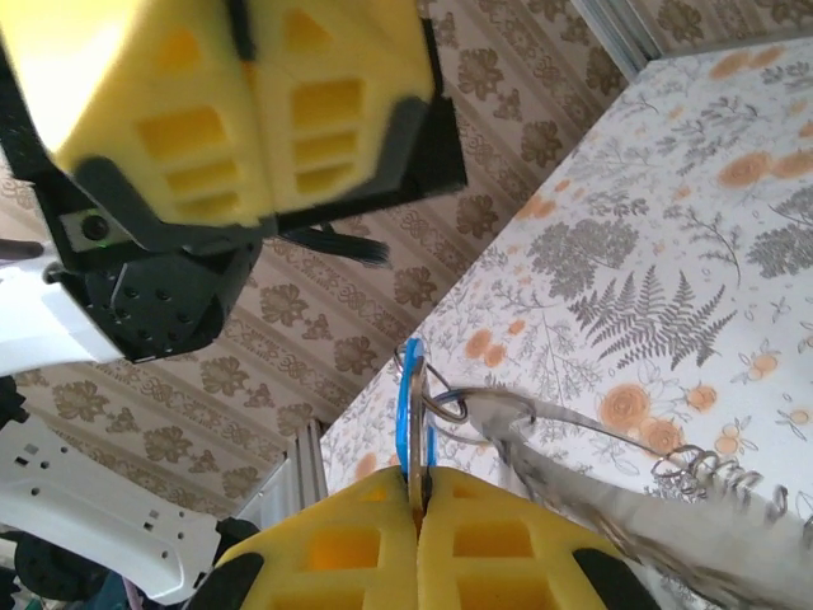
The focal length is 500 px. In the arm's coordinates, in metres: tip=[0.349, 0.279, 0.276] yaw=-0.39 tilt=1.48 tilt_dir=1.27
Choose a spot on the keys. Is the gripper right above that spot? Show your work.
Keys: at (408, 381)
Going straight down, the gripper lands: below the image
Error right in the image ~ 0.013 m
Error up in the image ~ 0.008 m
Image right, in the arm's axes = (cos(yaw), sin(yaw)) = (cos(-0.39), sin(-0.39)) = (0.925, -0.380)
Image up, in the arm's axes = (-sin(yaw), cos(yaw)) = (0.380, 0.925)
Move = error right * image right + error up * image up = 0.013 * (0.925, -0.380) + 0.008 * (0.380, 0.925) = (0.015, 0.002) m
Goal = tip + move = (0.349, 0.279) + (0.015, 0.002) = (0.364, 0.281) m
Length of the move = sqrt(0.015**2 + 0.002**2) = 0.015 m
Lined up (within 0.02 m)? 0.015 < 0.02, so yes
